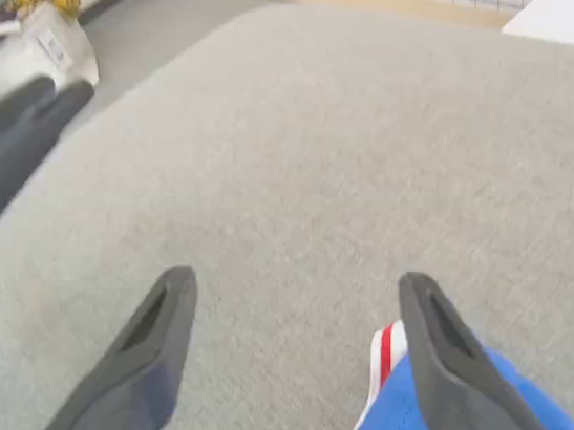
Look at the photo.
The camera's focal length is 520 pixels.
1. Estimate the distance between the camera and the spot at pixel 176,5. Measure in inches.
Approximately 65.0 in.
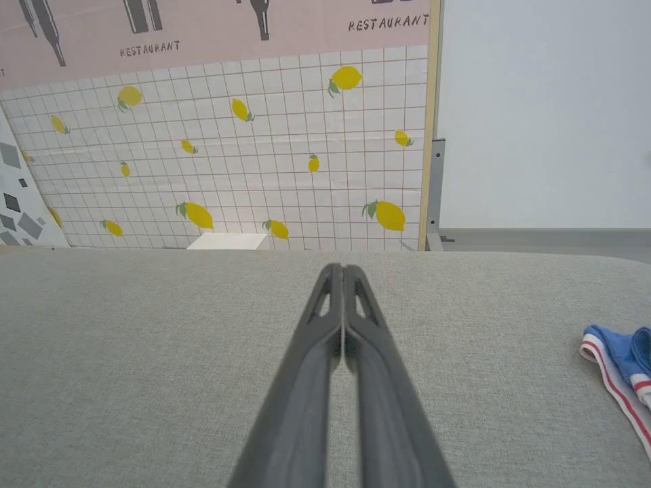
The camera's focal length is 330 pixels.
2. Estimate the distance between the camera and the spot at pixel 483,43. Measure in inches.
Approximately 33.5 in.
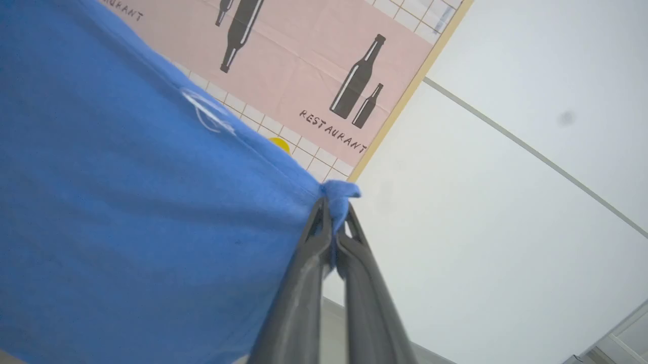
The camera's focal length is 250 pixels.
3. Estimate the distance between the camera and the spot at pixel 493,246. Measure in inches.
Approximately 32.2 in.
